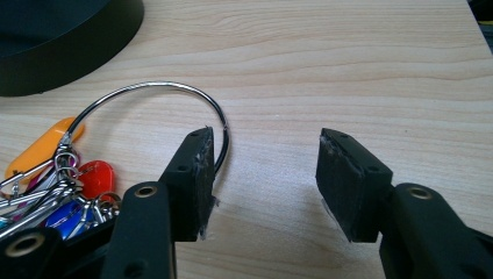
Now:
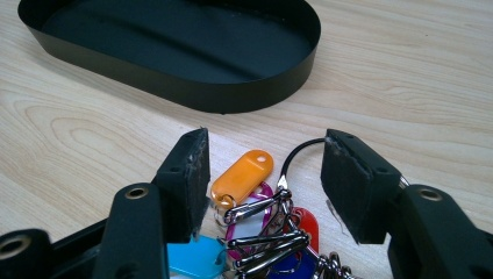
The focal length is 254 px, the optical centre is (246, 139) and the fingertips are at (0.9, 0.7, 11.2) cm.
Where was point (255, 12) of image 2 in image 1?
out of view
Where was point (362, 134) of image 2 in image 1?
[184, 72]
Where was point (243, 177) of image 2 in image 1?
[44, 148]
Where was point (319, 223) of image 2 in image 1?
[116, 170]
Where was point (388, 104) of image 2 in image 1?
[215, 35]
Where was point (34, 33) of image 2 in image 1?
out of view
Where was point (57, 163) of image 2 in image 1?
out of view
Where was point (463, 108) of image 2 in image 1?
[288, 20]
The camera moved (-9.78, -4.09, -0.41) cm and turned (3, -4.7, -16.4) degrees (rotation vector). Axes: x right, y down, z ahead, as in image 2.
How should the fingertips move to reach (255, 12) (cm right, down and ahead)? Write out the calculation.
Same point in image 1: out of view, so can't triangulate
Estimated depth ≈ 27.4 cm
Right of the camera = (x - centre x) · depth / focal length = (255 - 246) · 27.4 / 254 = 1.0 cm
Down from the camera = (y - centre y) · depth / focal length = (12 - 139) · 27.4 / 254 = -13.7 cm
Offset = (right, down, depth) - fingertips = (1.0, -13.7, 27.4) - (0.9, 0.7, 11.2) = (0.1, -14.4, 16.2) cm
Between the fingers? no
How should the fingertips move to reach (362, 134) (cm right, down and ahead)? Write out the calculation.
Same point in image 1: (184, 72)
Lens distortion: small
Without the rotation = (184, 72) rotated by (-3, 4.7, 16.4) degrees = (225, 75)
Disparity in x = 225 - 362 = -137 px
Pixels from centre = 225 - 246 = -21 px
Depth = (focal length · move right - pixels from centre · move ahead) / disparity = (254 · (-9.78) - (-21) · (-0.41)) / (-137) = (-2484.12 - 8.61) / (-137) = -2492.73 / (-137) = 18.2 cm
Right of the camera = (x - centre x) · depth / focal length = (362 - 246) · 18.2 / 254 = 8.3 cm
Down from the camera = (y - centre y) · depth / focal length = (134 - 139) · 18.2 / 254 = -0.4 cm
Offset = (right, down, depth) - fingertips = (8.3, -0.4, 18.2) - (0.9, 0.7, 11.2) = (7.4, -1.1, 7.0) cm
Between the fingers? no
